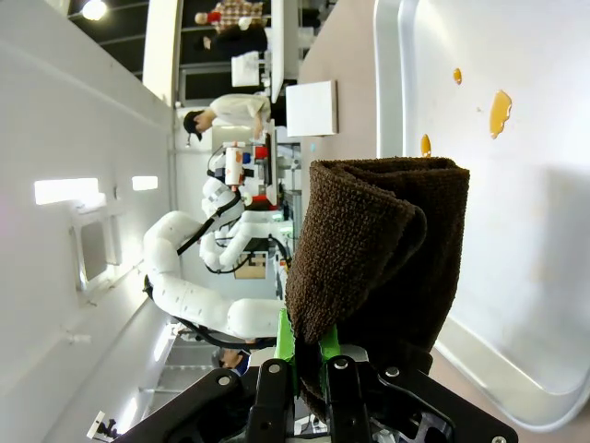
the spot at pixel x=462, y=50 camera range:
0.7 ft
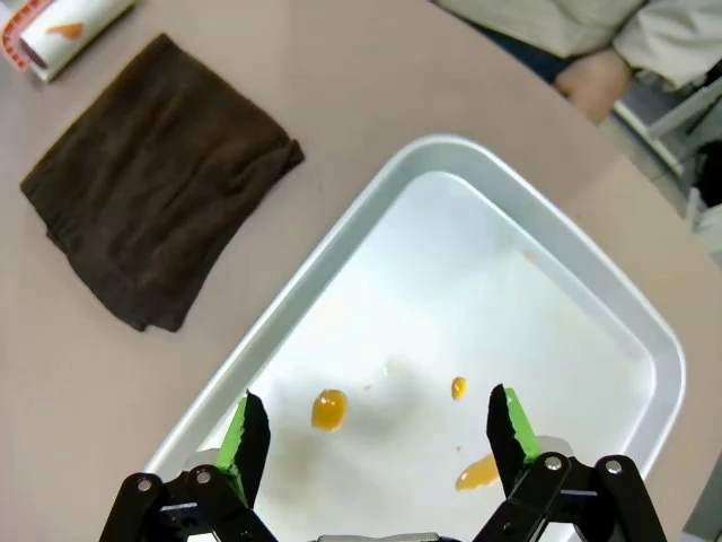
the spot at pixel x=199, y=166 camera range:
0.8 ft
